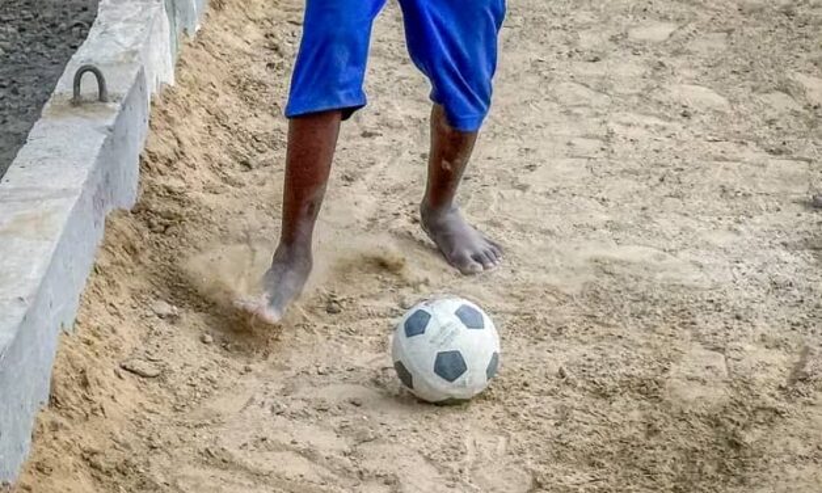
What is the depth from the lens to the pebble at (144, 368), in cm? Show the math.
Edges: (119, 364), (162, 373)
Actual size across the line of sight ≈ 11.9 cm
Size in pixels = √((162 - 119)² + (373 - 364)²) = 44 px
Focal length ≈ 1430 px
Distance from the camera = focal length · actual size / size in pixels = 1430 · 11.9 / 44 = 386.8 cm
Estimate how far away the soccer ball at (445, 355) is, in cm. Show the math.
Edges: (390, 348), (500, 348)
Actual size across the line of sight ≈ 28.7 cm
Size in pixels = 500 - 390 = 110 px
Distance from the camera = focal length · actual size / size in pixels = 1430 · 28.7 / 110 = 373.1 cm
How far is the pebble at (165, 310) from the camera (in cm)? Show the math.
Edges: (151, 304), (178, 316)
Actual size across the line of sight ≈ 8.6 cm
Size in pixels = √((178 - 151)² + (316 - 304)²) = 30 px
Distance from the camera = focal length · actual size / size in pixels = 1430 · 8.6 / 30 = 409.9 cm
